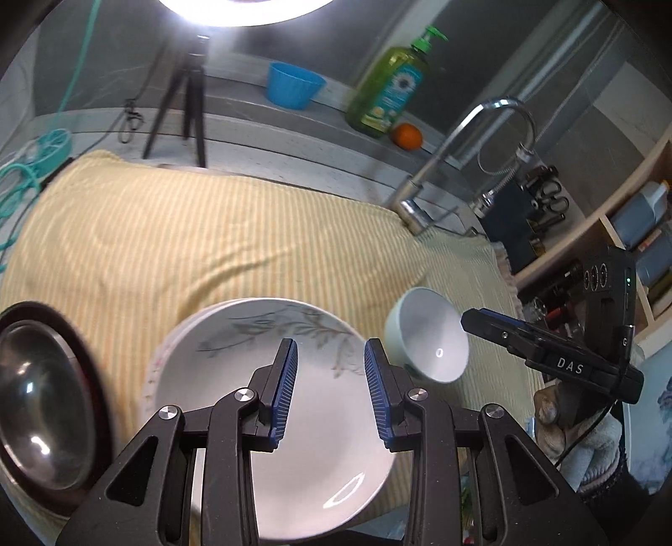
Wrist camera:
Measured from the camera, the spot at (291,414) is nineteen centimetres away.
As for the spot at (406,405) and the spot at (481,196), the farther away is the spot at (481,196).
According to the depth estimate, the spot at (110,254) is nineteen centimetres from the camera.
